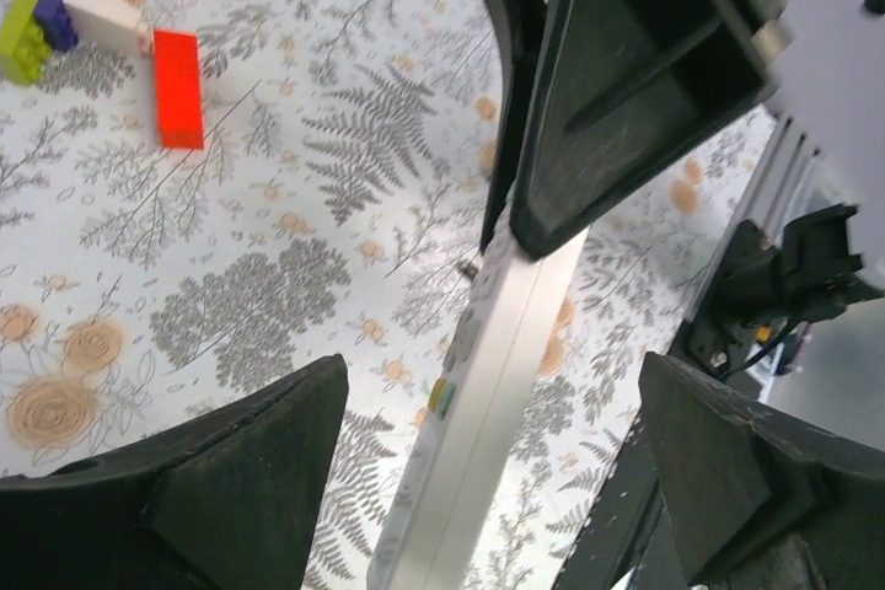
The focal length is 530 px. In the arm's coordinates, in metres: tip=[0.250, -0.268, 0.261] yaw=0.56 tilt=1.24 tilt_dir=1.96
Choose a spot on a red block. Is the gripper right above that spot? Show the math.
Red block: pixel (176, 60)
Going straight down, the gripper lands at: (495, 367)
Offset right in the picture ~ -0.138 m
Offset up in the picture ~ 0.234 m
Picture right, in the arm's axes = (cos(yaw), sin(yaw)) = (cos(0.56), sin(0.56)) = (0.847, 0.531)
Picture up, in the arm's axes = (-sin(yaw), cos(yaw)) = (-0.531, 0.847)
Move = offset right * picture right + offset up * picture up = -0.138 * (0.847, 0.531) + 0.234 * (-0.531, 0.847) = (-0.241, 0.125) m
New position = tip + move = (0.250, -0.268) + (-0.241, 0.125) = (0.009, -0.143) m
Length of the move = sqrt((-0.241)**2 + 0.125**2) = 0.271 m
Lined up (within 0.02 m)? 0.271 >= 0.02, so no
